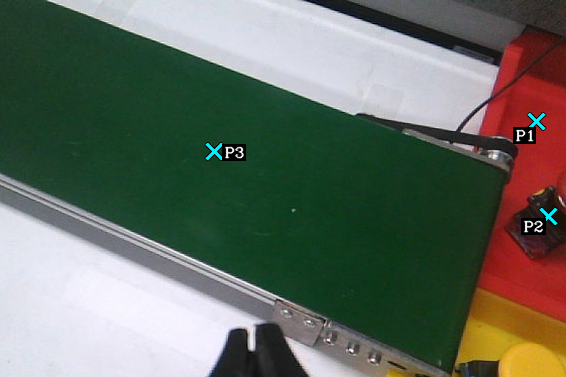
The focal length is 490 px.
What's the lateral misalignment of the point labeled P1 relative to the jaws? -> right: 25.2 centimeters
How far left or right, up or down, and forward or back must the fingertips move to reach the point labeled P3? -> left: 2.7 centimeters, up: 0.2 centimeters and forward: 24.5 centimeters
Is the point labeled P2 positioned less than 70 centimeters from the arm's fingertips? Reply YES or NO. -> YES
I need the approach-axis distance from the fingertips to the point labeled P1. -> 34.5 centimeters
